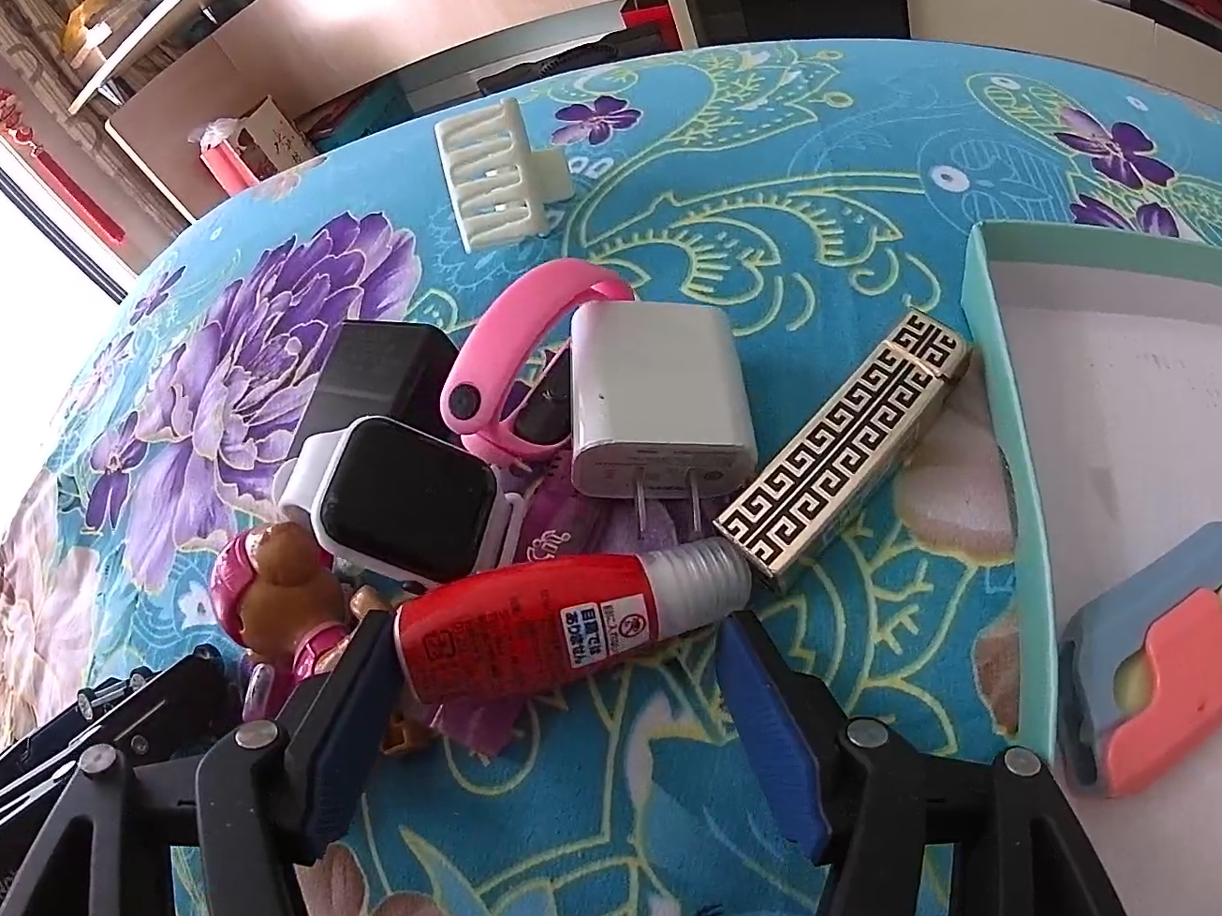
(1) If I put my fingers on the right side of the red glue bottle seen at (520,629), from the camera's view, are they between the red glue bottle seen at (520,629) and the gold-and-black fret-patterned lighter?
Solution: Yes.
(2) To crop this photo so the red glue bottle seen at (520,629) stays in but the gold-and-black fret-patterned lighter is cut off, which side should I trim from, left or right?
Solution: Right.
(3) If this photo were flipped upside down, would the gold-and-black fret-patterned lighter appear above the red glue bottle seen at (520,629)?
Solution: No.
